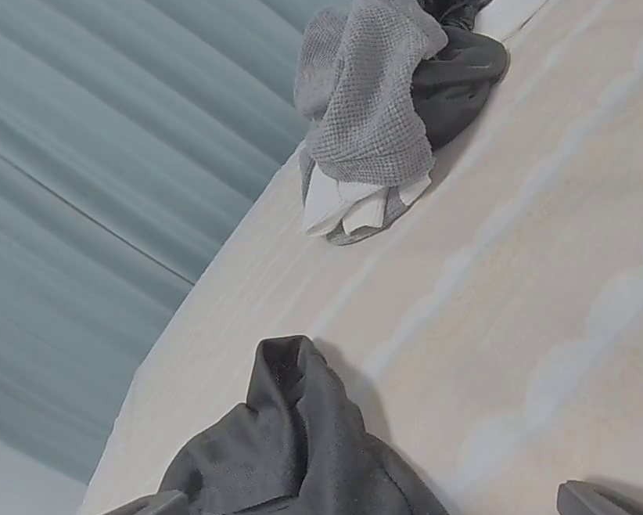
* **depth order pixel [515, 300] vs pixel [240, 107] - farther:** Pixel [240, 107]
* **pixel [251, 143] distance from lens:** 1.43 metres
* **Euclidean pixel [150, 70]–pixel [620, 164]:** 1.51 metres
